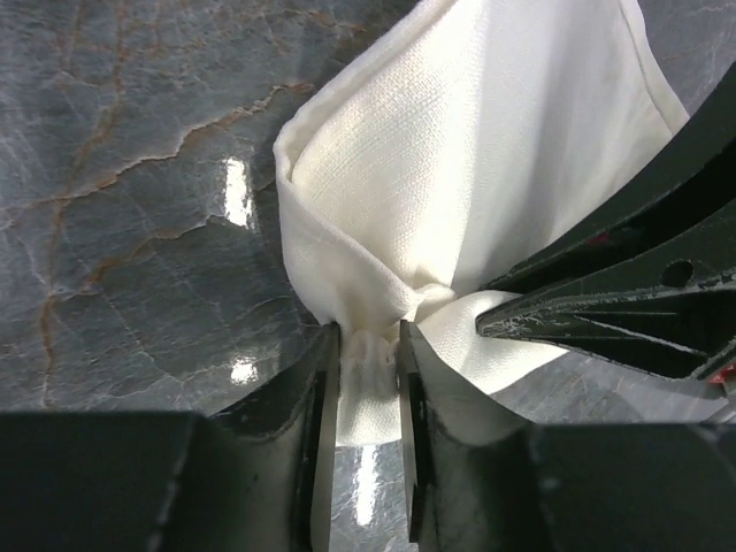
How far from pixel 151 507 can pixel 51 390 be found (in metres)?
0.111

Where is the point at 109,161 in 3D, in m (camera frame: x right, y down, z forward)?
(-0.064, -0.028, 0.108)

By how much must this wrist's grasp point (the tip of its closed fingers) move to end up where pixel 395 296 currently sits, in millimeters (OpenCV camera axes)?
(9, -12, 5)

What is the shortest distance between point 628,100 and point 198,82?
0.172 metres

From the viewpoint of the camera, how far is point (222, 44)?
0.114 metres

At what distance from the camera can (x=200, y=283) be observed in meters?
0.130

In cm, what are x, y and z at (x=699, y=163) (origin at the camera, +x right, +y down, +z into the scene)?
(9.5, -3.3, 13.0)

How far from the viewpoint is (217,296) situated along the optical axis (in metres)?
0.135

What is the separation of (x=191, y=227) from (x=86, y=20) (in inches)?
2.03

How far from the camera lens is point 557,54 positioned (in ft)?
0.587

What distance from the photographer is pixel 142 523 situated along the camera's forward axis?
31 millimetres

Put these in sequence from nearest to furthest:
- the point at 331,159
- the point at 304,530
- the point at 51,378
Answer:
the point at 304,530 → the point at 51,378 → the point at 331,159

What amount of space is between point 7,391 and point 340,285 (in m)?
0.092

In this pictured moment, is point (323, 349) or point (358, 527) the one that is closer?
point (323, 349)

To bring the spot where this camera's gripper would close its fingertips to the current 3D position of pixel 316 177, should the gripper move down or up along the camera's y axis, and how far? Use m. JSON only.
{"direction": "up", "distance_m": 0.050}

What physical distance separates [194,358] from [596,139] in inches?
7.19

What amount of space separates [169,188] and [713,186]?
0.156 m

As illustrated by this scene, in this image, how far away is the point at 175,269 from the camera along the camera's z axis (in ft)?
0.410

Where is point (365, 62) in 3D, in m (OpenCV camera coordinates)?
(-0.003, -0.064, 0.134)

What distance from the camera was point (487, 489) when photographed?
46 millimetres

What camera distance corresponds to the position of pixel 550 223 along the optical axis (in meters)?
0.202

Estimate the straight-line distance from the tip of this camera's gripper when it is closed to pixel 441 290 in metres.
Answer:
0.041

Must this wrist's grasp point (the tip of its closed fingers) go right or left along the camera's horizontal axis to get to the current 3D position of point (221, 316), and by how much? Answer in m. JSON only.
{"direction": "left", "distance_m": 0.045}

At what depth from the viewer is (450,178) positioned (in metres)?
0.167

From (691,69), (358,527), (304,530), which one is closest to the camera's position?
(304,530)

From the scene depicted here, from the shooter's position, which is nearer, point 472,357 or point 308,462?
point 308,462

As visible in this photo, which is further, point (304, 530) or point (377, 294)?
point (377, 294)
